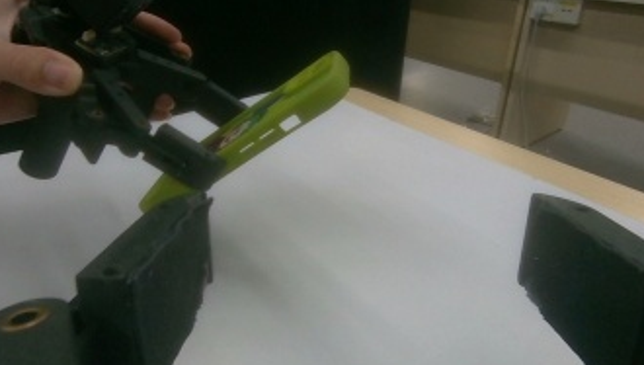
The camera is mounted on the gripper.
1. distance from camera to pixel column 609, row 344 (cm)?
7.2 cm
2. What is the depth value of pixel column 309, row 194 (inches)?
15.9 in
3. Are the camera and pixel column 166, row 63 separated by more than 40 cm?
no
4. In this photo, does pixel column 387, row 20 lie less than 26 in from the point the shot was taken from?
no
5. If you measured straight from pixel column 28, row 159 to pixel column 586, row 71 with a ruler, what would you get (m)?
1.705 m
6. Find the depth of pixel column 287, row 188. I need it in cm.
41.3 cm
